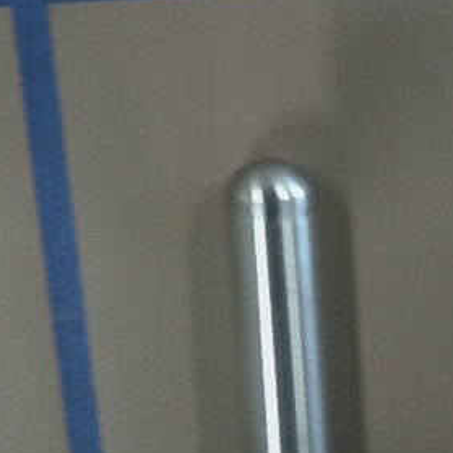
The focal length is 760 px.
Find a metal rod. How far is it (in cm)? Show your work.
Position in the image: (271, 194)
Edges: (245, 334), (321, 329)
Span in pixels = sqrt((321 - 245)^2 + (334 - 329)^2) = 76 px
Physical span ≈ 2.1 cm
Distance from the camera = focal length * physical span / span in pixels = 760 * 2.1 / 76 = 21.0 cm
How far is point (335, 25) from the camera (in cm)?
20.8
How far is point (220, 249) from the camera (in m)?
0.215
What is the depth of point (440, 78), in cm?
21.1
